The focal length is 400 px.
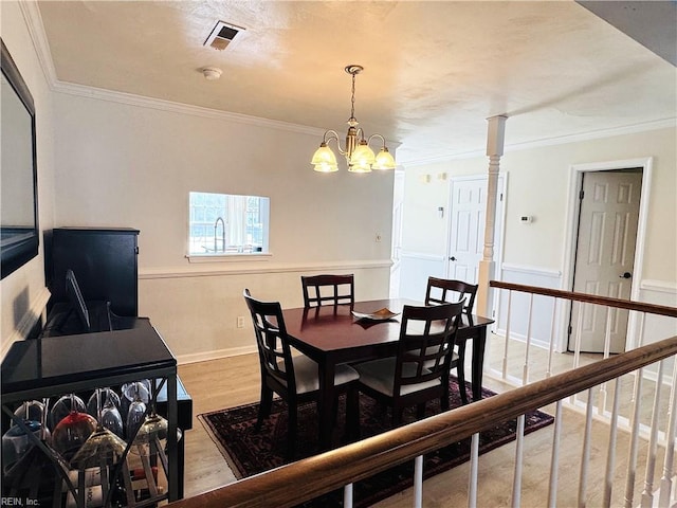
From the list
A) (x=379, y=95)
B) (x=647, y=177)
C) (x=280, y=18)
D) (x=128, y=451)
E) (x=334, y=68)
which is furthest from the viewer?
(x=647, y=177)

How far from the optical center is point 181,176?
374 centimetres

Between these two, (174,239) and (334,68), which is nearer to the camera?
(334,68)

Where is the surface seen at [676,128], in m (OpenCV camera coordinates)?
(3.22, -1.19, 3.83)

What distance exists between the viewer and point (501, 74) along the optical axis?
2.73 metres

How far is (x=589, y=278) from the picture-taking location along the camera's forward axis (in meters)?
4.64

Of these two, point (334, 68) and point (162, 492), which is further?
point (334, 68)

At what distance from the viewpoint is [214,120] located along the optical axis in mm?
3857

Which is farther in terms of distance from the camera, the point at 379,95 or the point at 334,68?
the point at 379,95

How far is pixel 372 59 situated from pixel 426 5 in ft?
2.20

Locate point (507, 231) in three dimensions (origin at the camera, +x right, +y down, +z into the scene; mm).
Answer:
(2224, -300, 5305)

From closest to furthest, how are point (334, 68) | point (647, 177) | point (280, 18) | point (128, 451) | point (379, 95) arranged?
point (128, 451)
point (280, 18)
point (334, 68)
point (379, 95)
point (647, 177)

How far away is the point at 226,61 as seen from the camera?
262 cm

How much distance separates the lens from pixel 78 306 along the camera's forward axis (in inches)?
73.3

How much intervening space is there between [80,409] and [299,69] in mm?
2338

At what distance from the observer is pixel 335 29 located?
2125 millimetres

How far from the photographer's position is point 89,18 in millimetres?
2104

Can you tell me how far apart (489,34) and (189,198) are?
2855 millimetres

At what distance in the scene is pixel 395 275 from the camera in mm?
7656

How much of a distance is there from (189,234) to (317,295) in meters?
1.47

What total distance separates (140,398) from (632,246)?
5.19 metres

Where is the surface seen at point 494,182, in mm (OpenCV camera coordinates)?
(1501, -687, 3873)

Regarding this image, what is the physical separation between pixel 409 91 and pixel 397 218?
14.2 feet
